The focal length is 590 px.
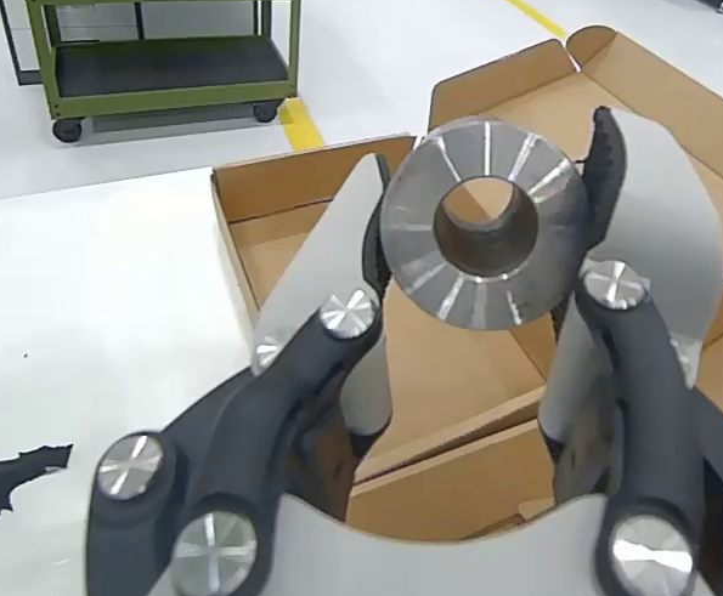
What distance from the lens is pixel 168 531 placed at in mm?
80

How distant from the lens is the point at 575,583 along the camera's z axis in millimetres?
62

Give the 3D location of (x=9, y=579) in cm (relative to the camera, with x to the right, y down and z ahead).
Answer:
(-20.2, 15.9, 39.9)

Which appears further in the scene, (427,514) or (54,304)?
(54,304)

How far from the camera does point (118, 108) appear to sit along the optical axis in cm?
151.6

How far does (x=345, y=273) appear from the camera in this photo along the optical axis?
3.95 inches

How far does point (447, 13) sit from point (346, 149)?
6.371ft

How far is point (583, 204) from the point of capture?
0.336 ft

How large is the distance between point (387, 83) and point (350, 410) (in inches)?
72.72

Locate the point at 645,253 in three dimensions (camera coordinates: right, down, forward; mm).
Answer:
(45, -6, 88)

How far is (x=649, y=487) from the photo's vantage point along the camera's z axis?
0.07m

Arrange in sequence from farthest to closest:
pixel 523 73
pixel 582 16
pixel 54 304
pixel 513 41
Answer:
1. pixel 582 16
2. pixel 513 41
3. pixel 523 73
4. pixel 54 304

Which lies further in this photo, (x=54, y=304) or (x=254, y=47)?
(x=254, y=47)

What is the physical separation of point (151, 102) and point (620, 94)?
4.306 ft

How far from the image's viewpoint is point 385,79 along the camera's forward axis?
1825 millimetres

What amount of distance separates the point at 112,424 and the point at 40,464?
12.3 cm

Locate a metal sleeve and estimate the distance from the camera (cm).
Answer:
(486, 242), 11.5 cm

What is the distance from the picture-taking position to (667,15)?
7.879 ft
